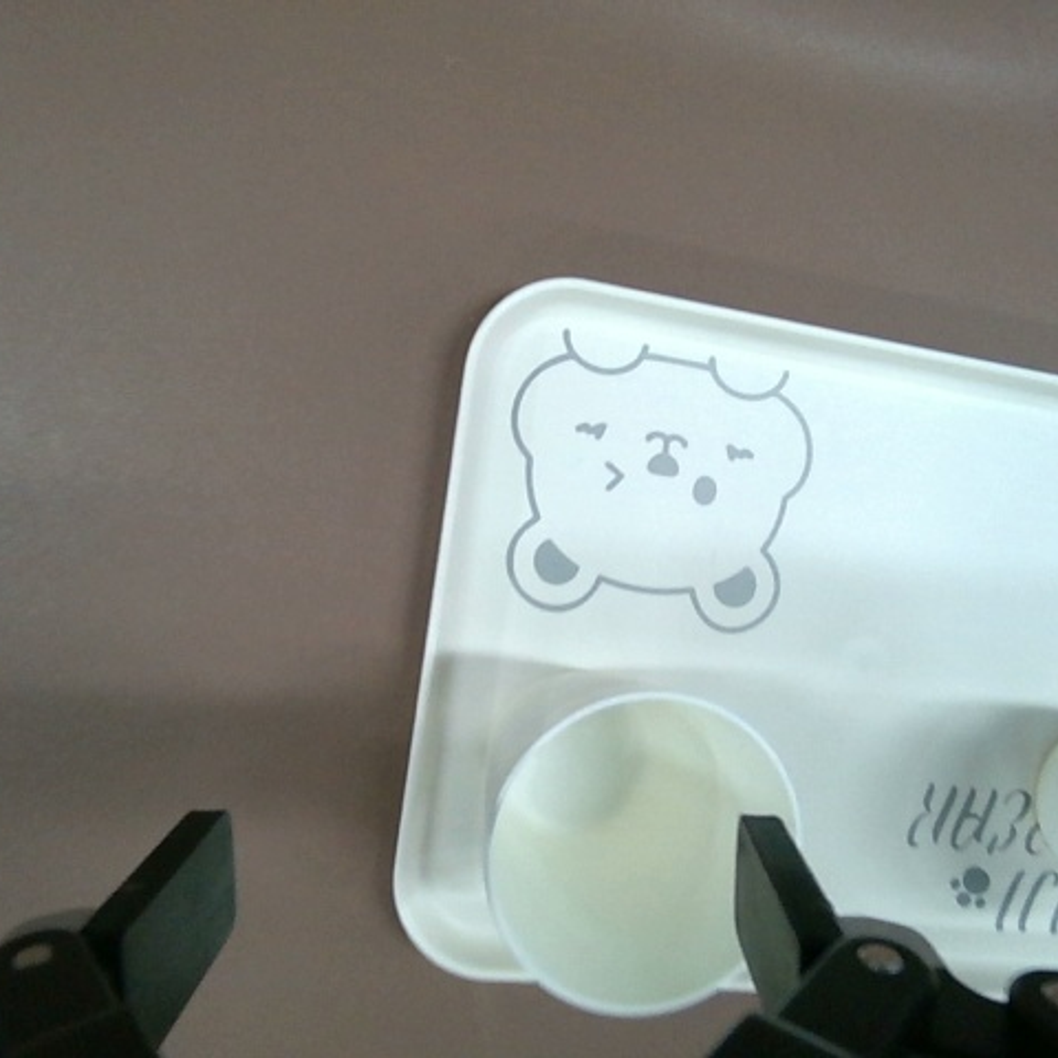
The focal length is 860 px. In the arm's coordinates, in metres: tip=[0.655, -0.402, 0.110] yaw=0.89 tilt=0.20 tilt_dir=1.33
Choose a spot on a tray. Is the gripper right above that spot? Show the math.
Tray: at (466, 728)
Going straight down, the gripper lands at: (447, 736)
Error right in the image ≈ 0.007 m
Error up in the image ≈ 0.001 m
Image right, in the arm's axes = (cos(yaw), sin(yaw)) = (cos(0.89), sin(0.89)) = (0.629, 0.777)
Image up, in the arm's axes = (-sin(yaw), cos(yaw)) = (-0.777, 0.629)
Move = error right × image right + error up × image up = 0.007 × (0.629, 0.777) + 0.001 × (-0.777, 0.629) = (0.004, 0.006) m
Target = tip + move = (0.655, -0.402) + (0.004, 0.006) = (0.659, -0.396) m
Length of the move = √(0.004² + 0.006²) = 0.007 m
Lined up (within 0.02 m)? 0.007 < 0.02, so yes
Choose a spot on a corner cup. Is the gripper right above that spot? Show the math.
Corner cup: at (635, 851)
Going straight down, the gripper lands at: (447, 736)
Error right in the image ≈ 0.060 m
Error up in the image ≈ -0.041 m
Image right, in the arm's axes = (cos(yaw), sin(yaw)) = (cos(0.89), sin(0.89)) = (0.629, 0.777)
Image up, in the arm's axes = (-sin(yaw), cos(yaw)) = (-0.777, 0.629)
Move = error right × image right + error up × image up = 0.060 × (0.629, 0.777) + (-0.041) × (-0.777, 0.629) = (0.070, 0.021) m
Target = tip + move = (0.655, -0.402) + (0.070, 0.021) = (0.725, -0.381) m
Length of the move = √(0.070² + 0.021²) = 0.073 m
Lined up (within 0.02 m)? 0.073 ≥ 0.02, so no
